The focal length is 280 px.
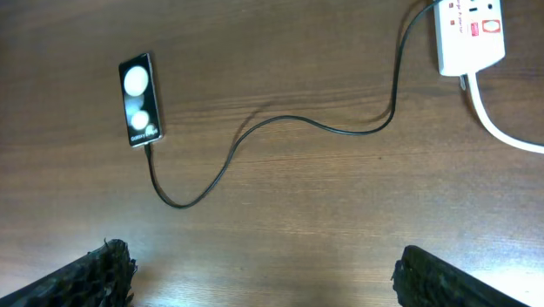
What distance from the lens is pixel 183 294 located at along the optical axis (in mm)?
458

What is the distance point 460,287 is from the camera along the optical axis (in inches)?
2.64

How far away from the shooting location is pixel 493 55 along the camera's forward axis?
13.24 inches

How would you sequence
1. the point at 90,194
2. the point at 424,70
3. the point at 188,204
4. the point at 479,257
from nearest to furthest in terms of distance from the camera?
the point at 479,257 → the point at 424,70 → the point at 188,204 → the point at 90,194

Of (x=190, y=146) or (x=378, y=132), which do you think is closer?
(x=378, y=132)

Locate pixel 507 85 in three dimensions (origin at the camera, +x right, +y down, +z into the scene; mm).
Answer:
(290, -83, 349)

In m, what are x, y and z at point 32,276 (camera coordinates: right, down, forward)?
(-0.488, 0.251, 0.562)

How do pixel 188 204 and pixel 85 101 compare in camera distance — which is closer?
pixel 188 204

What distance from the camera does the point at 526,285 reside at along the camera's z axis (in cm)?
32.8

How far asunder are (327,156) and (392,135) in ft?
0.297

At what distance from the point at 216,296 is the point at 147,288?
133 mm

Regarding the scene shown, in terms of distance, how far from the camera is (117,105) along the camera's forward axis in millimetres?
533

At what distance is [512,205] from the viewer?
1.109ft

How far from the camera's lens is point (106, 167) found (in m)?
0.528

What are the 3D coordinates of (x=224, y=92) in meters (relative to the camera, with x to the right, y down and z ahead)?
(-0.079, -0.100, 0.466)

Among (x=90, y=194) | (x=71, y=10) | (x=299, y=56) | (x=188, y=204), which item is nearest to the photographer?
(x=299, y=56)

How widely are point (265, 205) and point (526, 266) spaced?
325 millimetres

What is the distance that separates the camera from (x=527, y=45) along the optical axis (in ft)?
1.139

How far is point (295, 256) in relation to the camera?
16.11 inches

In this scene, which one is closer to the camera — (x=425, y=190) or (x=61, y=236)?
(x=425, y=190)

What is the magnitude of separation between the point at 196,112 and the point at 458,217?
0.411 meters

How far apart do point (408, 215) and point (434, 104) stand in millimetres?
150

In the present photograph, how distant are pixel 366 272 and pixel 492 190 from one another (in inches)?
7.31
